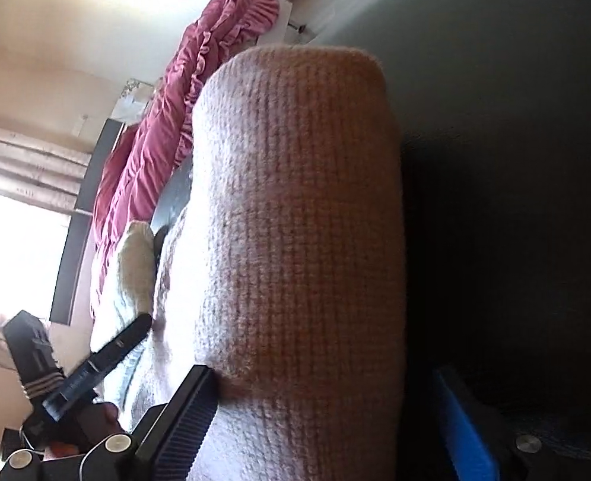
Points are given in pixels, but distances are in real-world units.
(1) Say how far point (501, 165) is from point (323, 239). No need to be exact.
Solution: 7 centimetres.
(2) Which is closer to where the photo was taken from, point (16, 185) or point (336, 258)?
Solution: Point (336, 258).
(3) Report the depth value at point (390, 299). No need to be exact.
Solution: 11 centimetres.
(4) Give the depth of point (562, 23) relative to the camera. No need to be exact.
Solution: 10 centimetres.
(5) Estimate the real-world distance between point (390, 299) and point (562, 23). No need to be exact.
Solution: 13 centimetres.
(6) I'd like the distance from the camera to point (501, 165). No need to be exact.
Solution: 11 centimetres.
